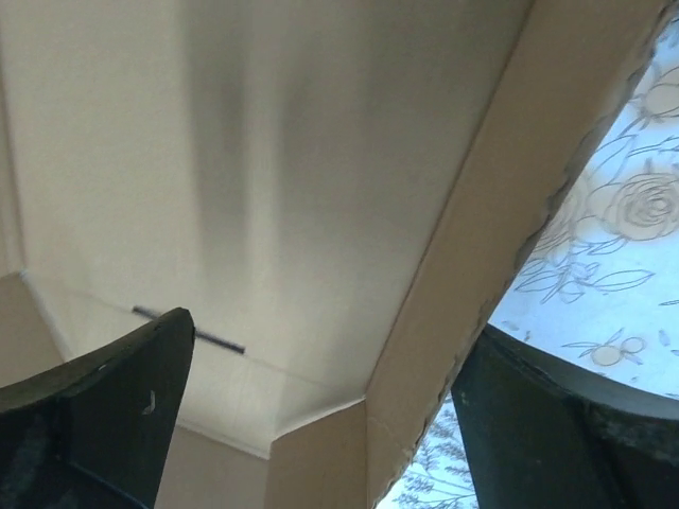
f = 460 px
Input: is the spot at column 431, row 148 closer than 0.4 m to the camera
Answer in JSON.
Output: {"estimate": true}
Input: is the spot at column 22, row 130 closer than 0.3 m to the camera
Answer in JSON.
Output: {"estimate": true}
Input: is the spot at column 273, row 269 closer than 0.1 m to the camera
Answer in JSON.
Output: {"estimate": false}
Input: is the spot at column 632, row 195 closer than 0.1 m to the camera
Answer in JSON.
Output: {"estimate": false}
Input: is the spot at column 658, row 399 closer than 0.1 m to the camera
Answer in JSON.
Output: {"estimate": true}
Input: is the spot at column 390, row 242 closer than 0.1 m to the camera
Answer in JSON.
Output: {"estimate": false}
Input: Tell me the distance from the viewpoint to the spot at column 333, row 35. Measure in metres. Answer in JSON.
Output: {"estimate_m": 0.151}
